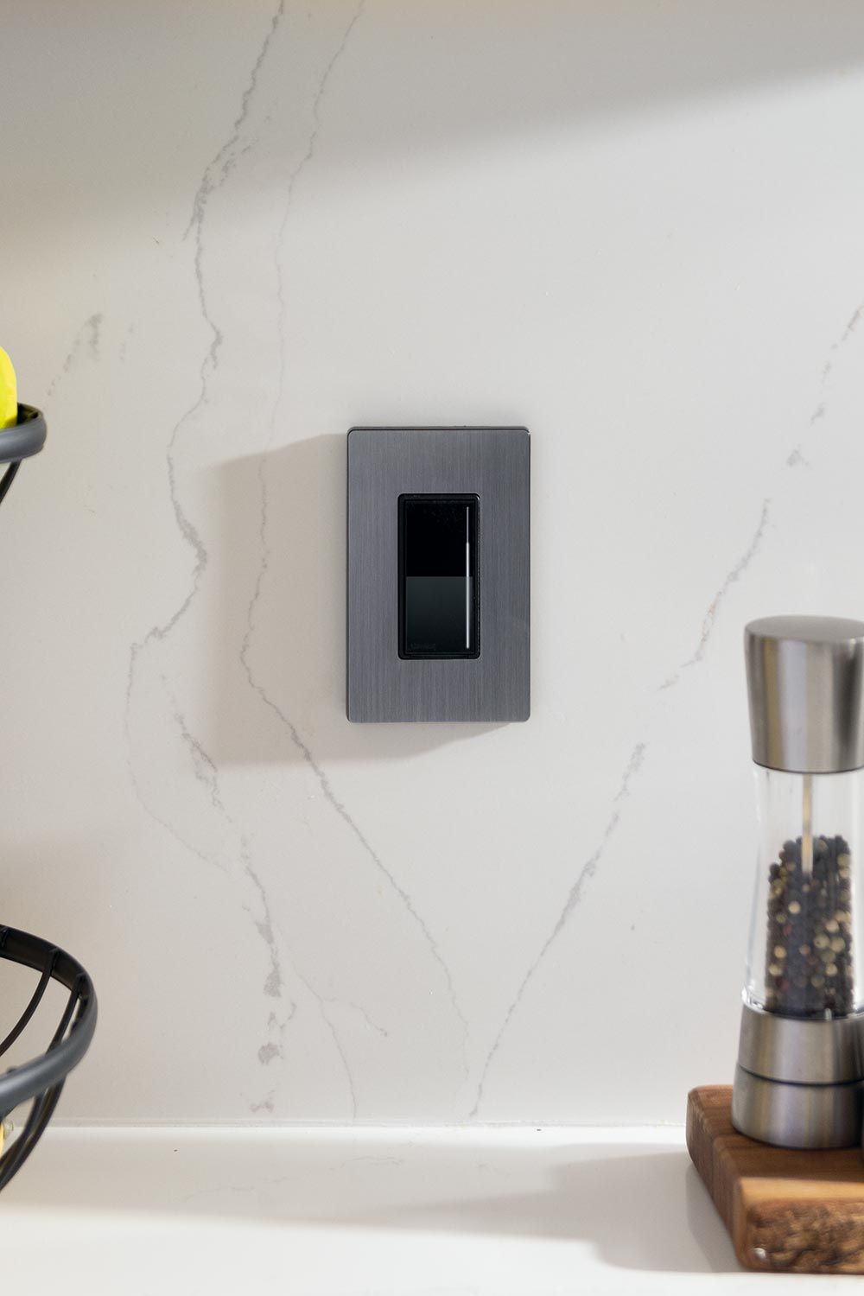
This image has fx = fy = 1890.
Input: What's the physical length of the black rocker switch at pixel (438,575)?
A) 30.4 cm
B) 6.5 cm
C) 14.0 cm
D) 65.8 cm
Output: B) 6.5 cm
Input: How long would the brushed metal wall plate at pixel (498,562) be if I held it up to a ruler?
A) 8.0 cm
B) 5.5 cm
C) 11.7 cm
Output: C) 11.7 cm
Input: What gripper opening do I need for the black switch bezel at pixel (477,578)?
A) 1.5 cm
B) 3.3 cm
Output: B) 3.3 cm
